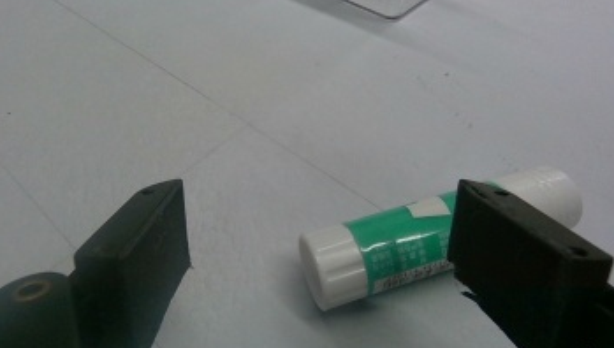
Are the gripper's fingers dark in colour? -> Yes, both fingers are black or very dark.
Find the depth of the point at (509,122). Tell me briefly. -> Close to 0.196 meters.
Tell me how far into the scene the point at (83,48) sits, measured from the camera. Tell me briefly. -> I'd estimate 0.226 meters.
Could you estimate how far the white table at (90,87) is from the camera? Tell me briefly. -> I'd estimate 0.203 meters.
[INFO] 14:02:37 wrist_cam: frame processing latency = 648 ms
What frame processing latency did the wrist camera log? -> The logged frame processing latency was 648 ms.
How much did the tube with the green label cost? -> I can't tell its price from the photo.
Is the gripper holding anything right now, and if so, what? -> Nothing gripped between its fingers
